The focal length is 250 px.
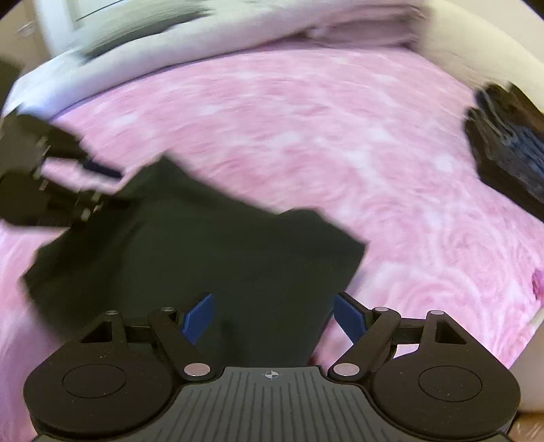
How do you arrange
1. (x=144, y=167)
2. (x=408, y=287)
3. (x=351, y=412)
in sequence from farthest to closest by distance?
(x=144, y=167) > (x=408, y=287) > (x=351, y=412)

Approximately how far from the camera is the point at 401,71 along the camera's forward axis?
479 millimetres

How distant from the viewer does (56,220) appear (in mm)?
138

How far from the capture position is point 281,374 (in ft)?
0.18

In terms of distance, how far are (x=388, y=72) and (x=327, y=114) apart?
30.8 centimetres

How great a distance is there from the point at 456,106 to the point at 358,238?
0.50 metres

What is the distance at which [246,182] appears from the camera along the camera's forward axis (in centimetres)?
28.5

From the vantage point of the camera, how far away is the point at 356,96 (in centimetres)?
39.9

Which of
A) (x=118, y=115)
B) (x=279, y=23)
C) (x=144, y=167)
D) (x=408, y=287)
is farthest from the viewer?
(x=279, y=23)

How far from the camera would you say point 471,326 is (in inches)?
7.39

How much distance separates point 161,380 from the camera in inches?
1.97

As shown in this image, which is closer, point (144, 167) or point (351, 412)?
point (351, 412)

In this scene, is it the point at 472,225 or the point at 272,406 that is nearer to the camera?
the point at 272,406

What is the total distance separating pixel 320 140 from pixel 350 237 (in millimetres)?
165

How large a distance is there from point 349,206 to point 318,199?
3.6cm

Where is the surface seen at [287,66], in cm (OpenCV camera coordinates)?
(4.9, -37.3, 46.6)

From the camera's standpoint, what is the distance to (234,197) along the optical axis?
0.26 metres

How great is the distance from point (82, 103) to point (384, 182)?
0.70m

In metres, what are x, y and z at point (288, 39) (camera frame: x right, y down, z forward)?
(0.069, -0.574, 0.573)

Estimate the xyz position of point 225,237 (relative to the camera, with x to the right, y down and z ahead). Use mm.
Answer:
(-38, 2, 240)

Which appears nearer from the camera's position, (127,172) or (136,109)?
(127,172)

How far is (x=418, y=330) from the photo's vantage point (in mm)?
77

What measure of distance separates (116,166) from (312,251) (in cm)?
29.9
